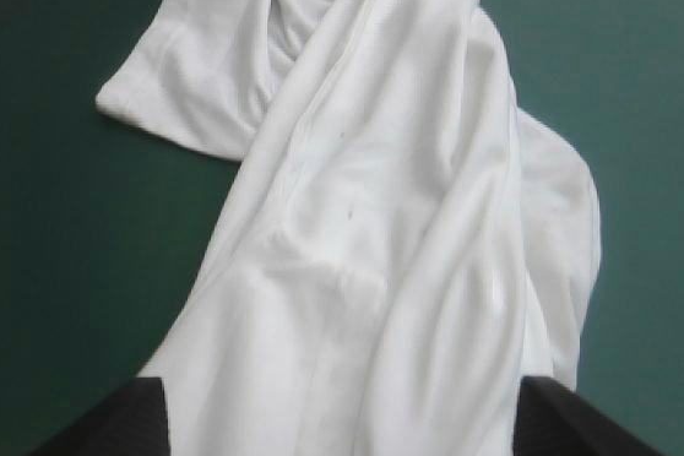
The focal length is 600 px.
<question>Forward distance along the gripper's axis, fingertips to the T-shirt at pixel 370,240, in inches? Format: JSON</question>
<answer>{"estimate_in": 7.0}</answer>
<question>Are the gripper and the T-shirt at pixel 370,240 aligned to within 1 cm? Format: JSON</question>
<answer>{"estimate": false}</answer>
